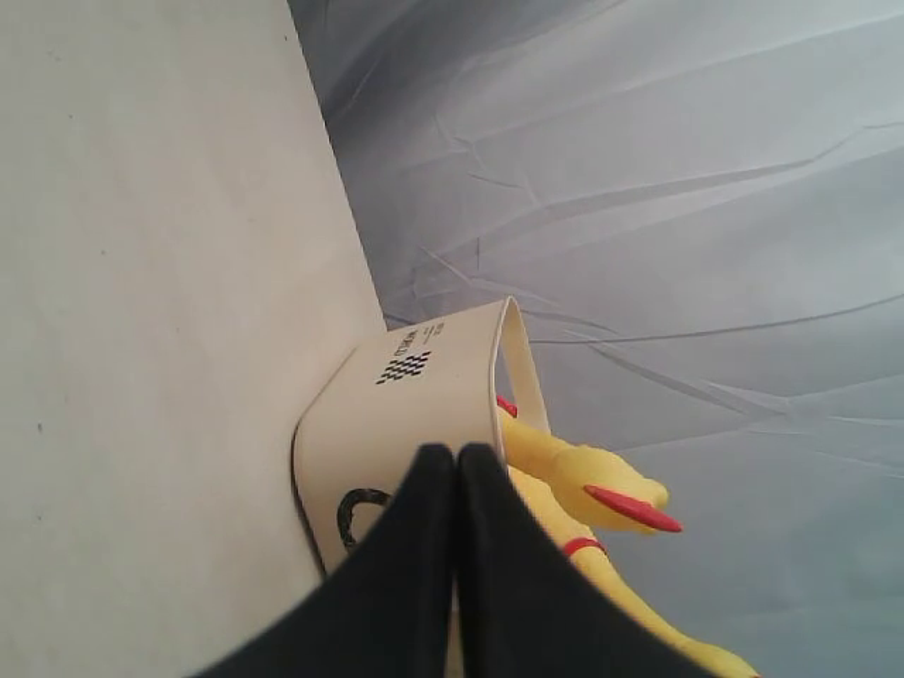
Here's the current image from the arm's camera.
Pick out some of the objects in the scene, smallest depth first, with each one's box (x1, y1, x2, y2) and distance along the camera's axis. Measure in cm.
- yellow rubber chicken: [499, 400, 759, 678], 34.2 cm
- beige cardboard box: [294, 299, 548, 572], 45.6 cm

